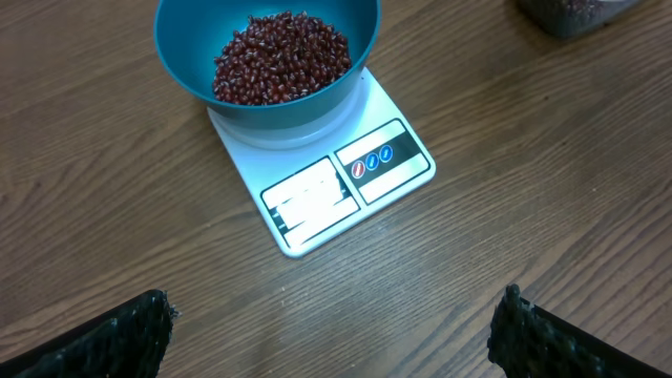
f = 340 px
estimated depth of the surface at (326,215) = 29 cm.
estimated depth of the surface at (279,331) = 27 cm.
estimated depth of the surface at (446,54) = 36 cm.
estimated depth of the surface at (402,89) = 34 cm.
